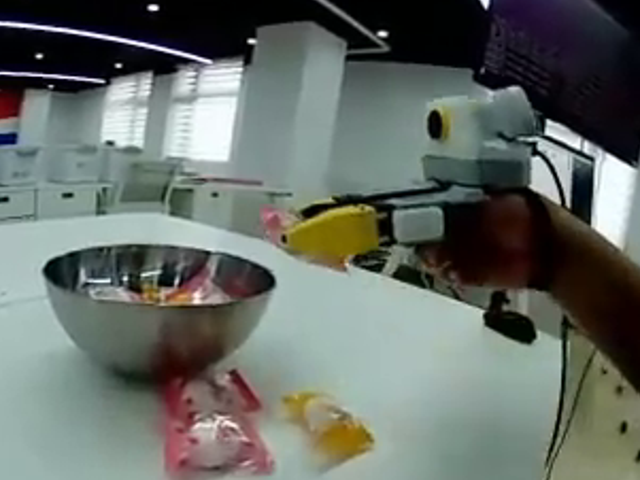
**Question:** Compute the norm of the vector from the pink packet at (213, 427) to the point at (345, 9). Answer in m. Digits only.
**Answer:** 4.522

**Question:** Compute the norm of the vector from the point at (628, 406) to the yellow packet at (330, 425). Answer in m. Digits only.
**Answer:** 3.268

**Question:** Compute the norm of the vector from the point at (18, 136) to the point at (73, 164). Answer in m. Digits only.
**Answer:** 5.227

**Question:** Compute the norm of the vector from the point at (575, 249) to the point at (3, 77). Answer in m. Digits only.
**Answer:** 8.034

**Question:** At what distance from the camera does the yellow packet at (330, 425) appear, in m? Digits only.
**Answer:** 0.297

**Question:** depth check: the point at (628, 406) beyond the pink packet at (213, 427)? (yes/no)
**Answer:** Yes

